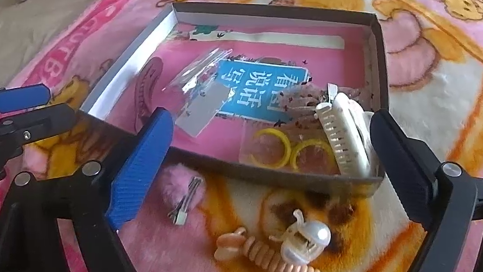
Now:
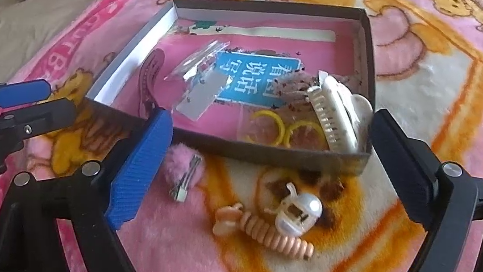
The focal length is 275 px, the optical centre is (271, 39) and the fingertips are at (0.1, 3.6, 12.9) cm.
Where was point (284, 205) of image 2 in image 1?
[289, 232]
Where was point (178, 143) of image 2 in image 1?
[176, 163]
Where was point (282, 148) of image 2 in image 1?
[288, 171]
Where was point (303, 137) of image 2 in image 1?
[311, 158]
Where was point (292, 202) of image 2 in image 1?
[299, 230]
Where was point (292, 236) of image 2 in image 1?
[298, 264]
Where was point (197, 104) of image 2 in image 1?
[197, 119]
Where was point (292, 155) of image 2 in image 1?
[299, 179]
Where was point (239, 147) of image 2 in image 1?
[241, 169]
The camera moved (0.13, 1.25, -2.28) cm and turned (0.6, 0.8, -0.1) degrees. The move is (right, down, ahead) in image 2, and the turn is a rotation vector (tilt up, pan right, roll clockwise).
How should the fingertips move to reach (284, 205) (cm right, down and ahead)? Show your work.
Match in image 1: (289, 232)
Lens distortion: too large to triangulate
Estimated depth ≈ 17.8 cm
Right of the camera ≈ 1.0 cm
Down from the camera ≈ 12.4 cm
Offset = (right, down, depth) - fingertips = (1.0, 12.4, 17.8) - (0.1, 3.6, 12.9) = (0.9, 8.8, 4.9) cm
Is that point where the fingertips would close? no
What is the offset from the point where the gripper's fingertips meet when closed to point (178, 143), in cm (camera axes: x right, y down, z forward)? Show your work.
Match in image 1: (176, 163)
Lens distortion: too large to triangulate
Estimated depth ≈ 23.4 cm
Right of the camera ≈ -8.7 cm
Down from the camera ≈ 9.8 cm
Offset = (right, down, depth) - fingertips = (-8.7, 9.8, 23.4) - (0.1, 3.6, 12.9) = (-8.8, 6.2, 10.5) cm
Is that point where the fingertips would close? no
